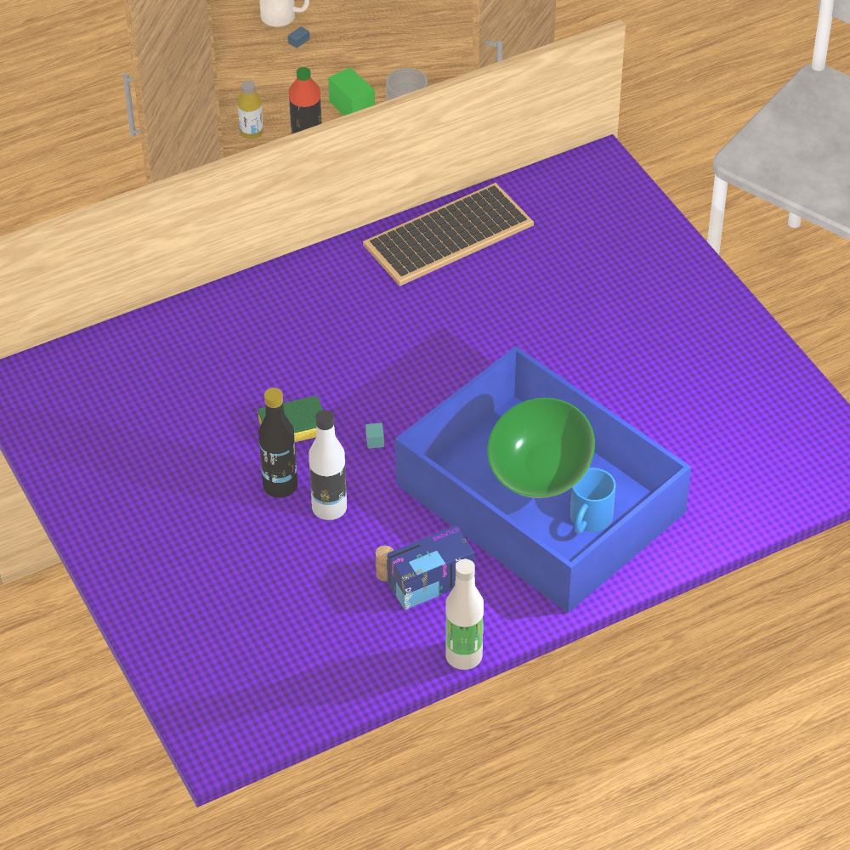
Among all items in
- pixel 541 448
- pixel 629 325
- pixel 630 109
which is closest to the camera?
pixel 541 448

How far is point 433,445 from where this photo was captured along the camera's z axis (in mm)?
4156

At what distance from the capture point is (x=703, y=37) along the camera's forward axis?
19.378ft

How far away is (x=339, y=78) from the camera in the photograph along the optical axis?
5241 millimetres

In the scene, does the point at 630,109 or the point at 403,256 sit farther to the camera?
the point at 630,109

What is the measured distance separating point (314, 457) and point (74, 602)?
3.155 feet

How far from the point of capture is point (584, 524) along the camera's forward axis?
405.5 cm

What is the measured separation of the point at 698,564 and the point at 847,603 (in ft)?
2.678

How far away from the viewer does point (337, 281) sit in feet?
14.697

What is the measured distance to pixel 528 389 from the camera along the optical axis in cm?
423.7

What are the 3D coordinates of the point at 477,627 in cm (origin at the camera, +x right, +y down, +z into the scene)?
(8.3, 32.2, 381.7)

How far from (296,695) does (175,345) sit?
0.814 meters

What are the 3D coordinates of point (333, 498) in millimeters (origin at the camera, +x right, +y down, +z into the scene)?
(-154, 124, 4058)

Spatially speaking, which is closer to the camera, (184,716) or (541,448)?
(184,716)

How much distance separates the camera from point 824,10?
16.391ft

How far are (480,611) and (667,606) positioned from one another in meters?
1.028

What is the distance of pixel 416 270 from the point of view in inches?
176.31
